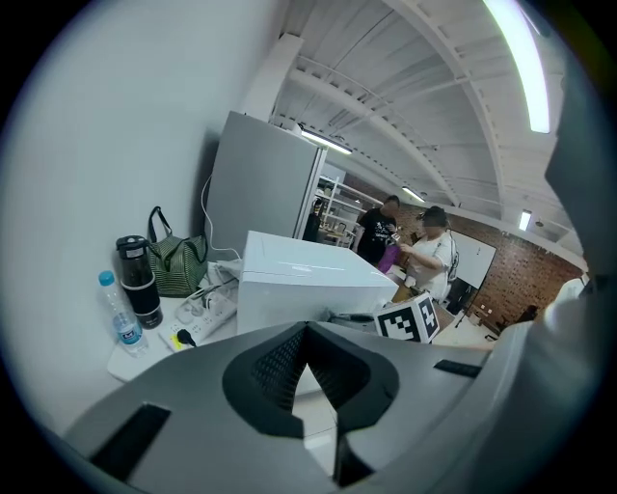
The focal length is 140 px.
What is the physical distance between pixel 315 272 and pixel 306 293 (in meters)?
0.065

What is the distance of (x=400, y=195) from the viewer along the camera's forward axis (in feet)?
13.386

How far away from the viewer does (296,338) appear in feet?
0.280

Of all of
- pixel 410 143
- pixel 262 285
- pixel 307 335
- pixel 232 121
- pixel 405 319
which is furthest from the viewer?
pixel 410 143

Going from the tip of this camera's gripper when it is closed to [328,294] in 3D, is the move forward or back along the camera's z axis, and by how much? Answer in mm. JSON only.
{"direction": "forward", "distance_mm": 200}

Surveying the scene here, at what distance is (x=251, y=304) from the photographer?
0.844ft

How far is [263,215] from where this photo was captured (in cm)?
75.4

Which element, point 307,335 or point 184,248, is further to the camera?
point 184,248

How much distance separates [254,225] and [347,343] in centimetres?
75.7

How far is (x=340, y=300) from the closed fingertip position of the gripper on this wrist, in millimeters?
246

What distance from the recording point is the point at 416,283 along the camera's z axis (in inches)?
45.42

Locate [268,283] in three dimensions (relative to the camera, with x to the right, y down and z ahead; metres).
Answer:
(-0.073, 0.073, 0.252)

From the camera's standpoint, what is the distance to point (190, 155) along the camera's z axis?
423 mm

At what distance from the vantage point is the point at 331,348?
0.072 meters

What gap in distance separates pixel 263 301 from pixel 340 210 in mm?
3732

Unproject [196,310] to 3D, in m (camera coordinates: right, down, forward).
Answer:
(-0.328, 0.197, 0.338)

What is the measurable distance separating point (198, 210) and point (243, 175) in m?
0.300

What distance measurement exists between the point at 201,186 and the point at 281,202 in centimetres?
42.5

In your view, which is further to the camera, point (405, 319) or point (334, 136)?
point (334, 136)

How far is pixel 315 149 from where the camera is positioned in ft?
2.549

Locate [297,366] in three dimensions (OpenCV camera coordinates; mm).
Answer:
(-8, 88, 85)

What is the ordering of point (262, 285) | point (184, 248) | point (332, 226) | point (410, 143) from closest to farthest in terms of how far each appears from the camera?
1. point (262, 285)
2. point (184, 248)
3. point (410, 143)
4. point (332, 226)

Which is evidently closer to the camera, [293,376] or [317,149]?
[293,376]

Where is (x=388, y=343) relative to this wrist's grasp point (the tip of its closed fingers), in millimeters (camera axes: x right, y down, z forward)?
(34, 1, -47)

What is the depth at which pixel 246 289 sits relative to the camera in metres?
0.243

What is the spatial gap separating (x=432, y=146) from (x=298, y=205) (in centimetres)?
295.6

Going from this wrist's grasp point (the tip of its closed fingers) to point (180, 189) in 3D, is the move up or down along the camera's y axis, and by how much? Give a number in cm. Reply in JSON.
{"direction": "up", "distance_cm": 25.8}
